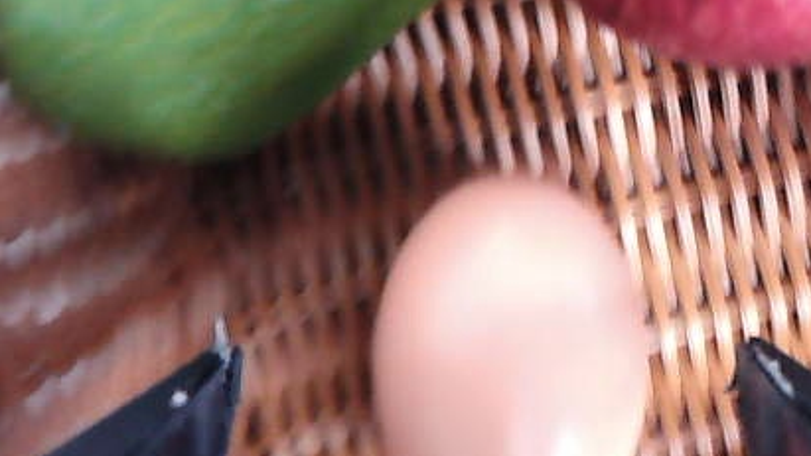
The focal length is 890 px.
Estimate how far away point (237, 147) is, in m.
0.129
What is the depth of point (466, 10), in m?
0.160
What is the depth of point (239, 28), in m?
0.111
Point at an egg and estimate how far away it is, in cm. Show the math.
Pixel: (508, 342)
Endpoints: (374, 378), (648, 368)
Span in pixels = √((648 − 374)² + (378 − 368)²) = 274 px
Physical span ≈ 4.1 cm
Depth = focal length × physical span / span in pixels = 890 × 4.1 / 274 = 13.3 cm
